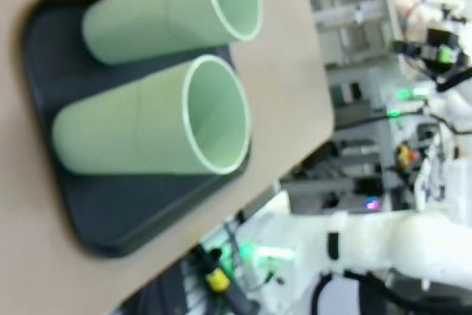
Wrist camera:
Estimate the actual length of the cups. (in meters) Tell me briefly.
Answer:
Around 0.168 metres long.
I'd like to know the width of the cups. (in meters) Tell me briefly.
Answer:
Just about 0.076 metres.
